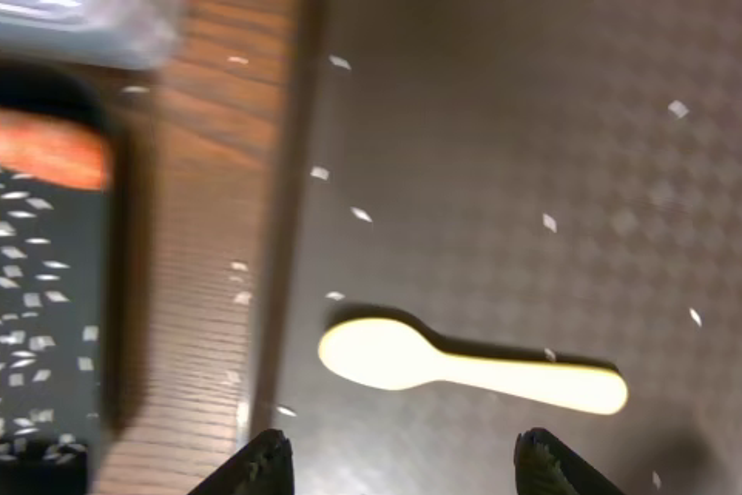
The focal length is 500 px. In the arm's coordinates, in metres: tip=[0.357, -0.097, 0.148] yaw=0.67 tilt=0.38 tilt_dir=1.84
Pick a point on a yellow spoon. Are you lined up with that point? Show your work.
Yellow spoon: at (374, 349)
Where the gripper would land: (350, 313)
Gap right in the image ≈ 0.011 m
Gap up in the image ≈ -0.015 m
Image right, in the arm's axes = (cos(yaw), sin(yaw)) = (cos(0.67), sin(0.67)) = (0.784, 0.621)
Image up, in the arm's axes = (-sin(yaw), cos(yaw)) = (-0.621, 0.784)
Move = gap right × image right + gap up × image up = 0.011 × (0.784, 0.621) + (-0.015) × (-0.621, 0.784) = (0.018, -0.005) m
Target = tip + move = (0.357, -0.097) + (0.018, -0.005) = (0.375, -0.102) m
Length of the move = √(0.018² + (-0.005)²) = 0.019 m
Lined up (within 0.02 m)? 0.019 < 0.02, so yes
